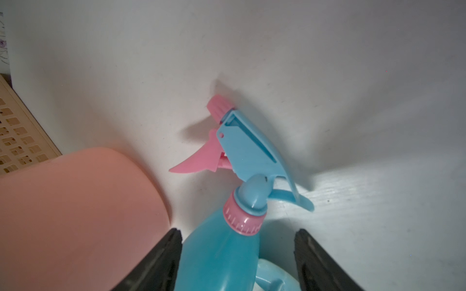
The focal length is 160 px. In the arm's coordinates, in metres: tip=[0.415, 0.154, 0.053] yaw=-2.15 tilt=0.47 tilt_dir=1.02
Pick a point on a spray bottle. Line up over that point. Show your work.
Spray bottle: pixel (219, 254)
Going straight down, the gripper lands at: (244, 219)
Error right in the picture ≈ -0.010 m
Error up in the picture ≈ -0.019 m
Picture right, in the arm's axes = (cos(yaw), sin(yaw)) = (cos(-2.15), sin(-2.15)) = (-0.547, -0.837)
Picture up, in the arm's axes = (-sin(yaw), cos(yaw)) = (0.837, -0.547)
Move = error right × picture right + error up × picture up = -0.010 × (-0.547, -0.837) + (-0.019) × (0.837, -0.547) = (-0.010, 0.019) m
Target = tip + move = (0.415, 0.154) + (-0.010, 0.019) = (0.405, 0.173) m
Length of the move = √((-0.010)² + 0.019²) = 0.021 m
Lined up already (within 0.02 m)? 0.021 ≥ 0.02, so no
